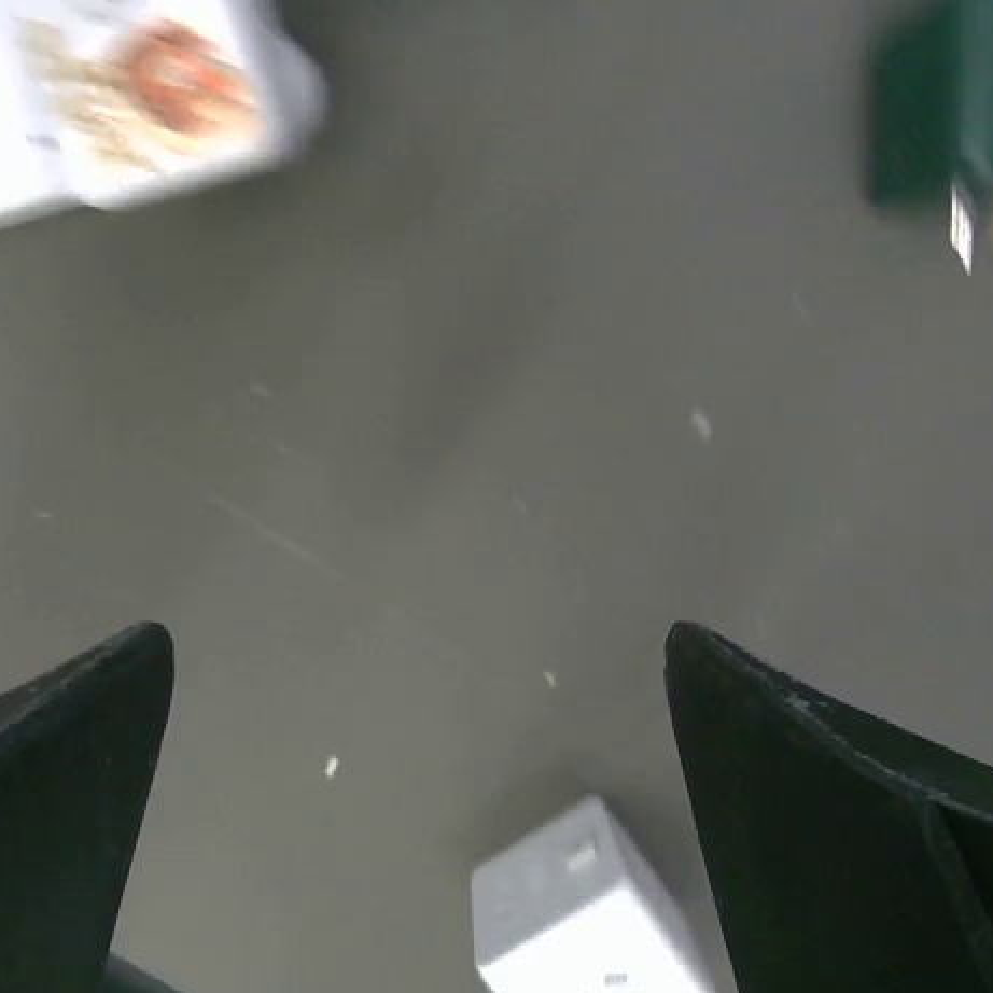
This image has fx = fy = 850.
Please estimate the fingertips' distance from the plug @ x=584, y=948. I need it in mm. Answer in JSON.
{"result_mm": 175}
